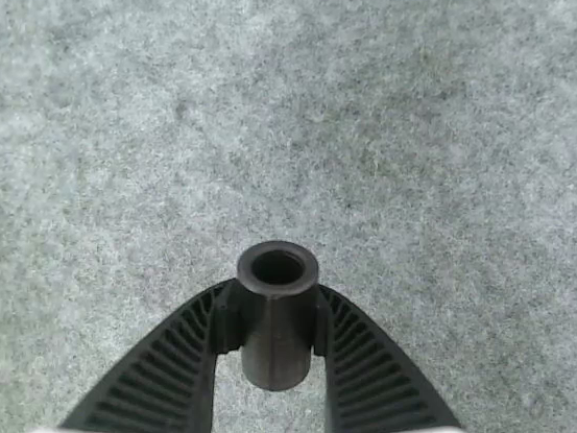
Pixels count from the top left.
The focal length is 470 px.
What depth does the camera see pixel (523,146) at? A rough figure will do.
The camera is 181 mm from pixel (523,146).

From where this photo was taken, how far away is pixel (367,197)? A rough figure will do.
Maybe 192 mm.

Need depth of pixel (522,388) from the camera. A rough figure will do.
Close to 183 mm.

